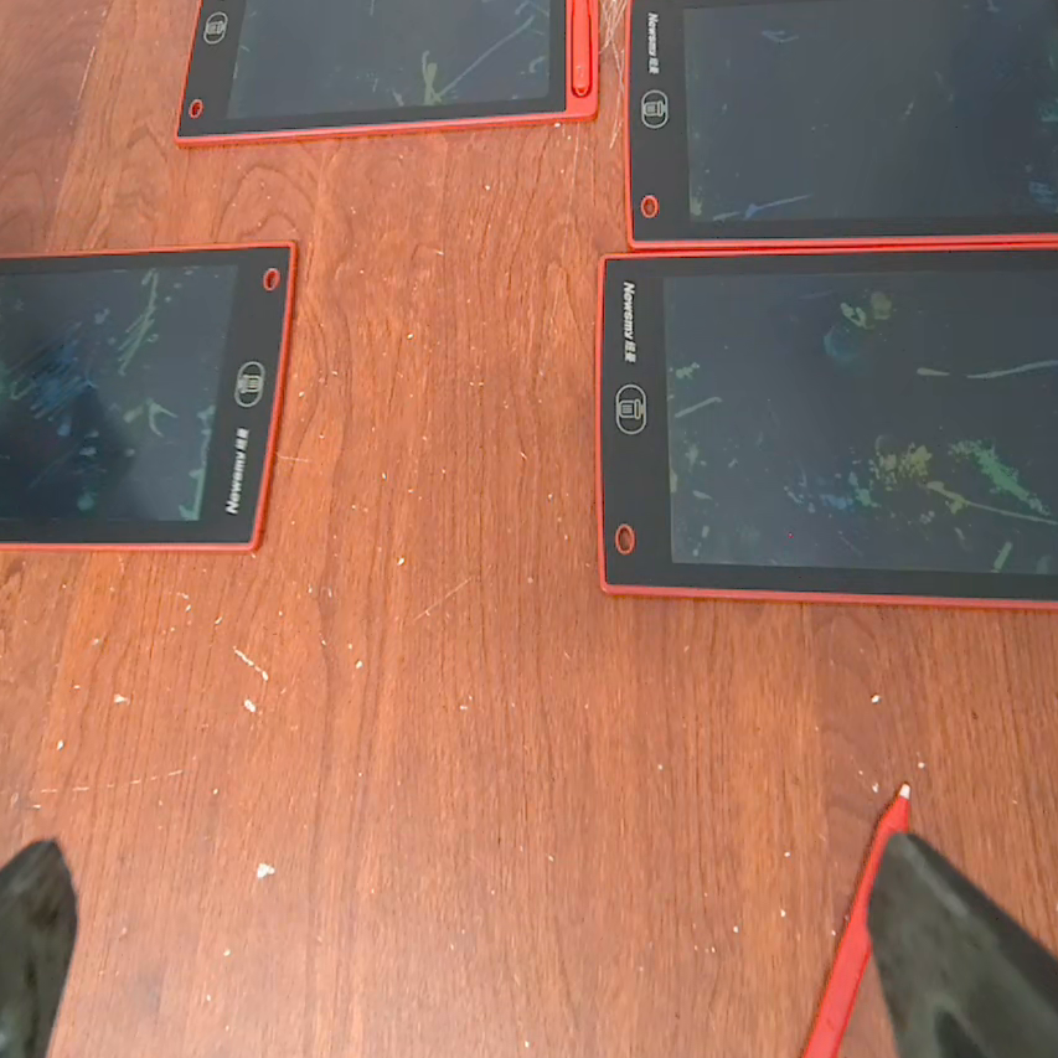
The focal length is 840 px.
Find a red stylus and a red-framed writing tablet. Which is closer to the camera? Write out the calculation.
Red stylus: pixel (847, 971), depth ≈ 27.3 cm
Red-framed writing tablet: pixel (61, 397), depth ≈ 38.3 cm
Comparison: 27.3 < 38.3
Closer: red stylus
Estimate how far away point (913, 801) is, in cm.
29.2
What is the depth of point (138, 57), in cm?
45.5
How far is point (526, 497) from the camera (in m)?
0.344
